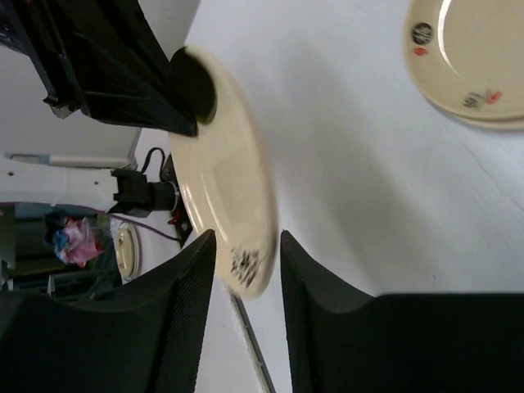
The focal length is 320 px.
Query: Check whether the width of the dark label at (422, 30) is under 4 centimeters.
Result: yes
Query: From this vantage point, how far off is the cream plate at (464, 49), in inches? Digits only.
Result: 10.3
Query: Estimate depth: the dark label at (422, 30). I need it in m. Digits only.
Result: 0.272
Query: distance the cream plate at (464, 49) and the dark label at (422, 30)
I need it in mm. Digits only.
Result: 38
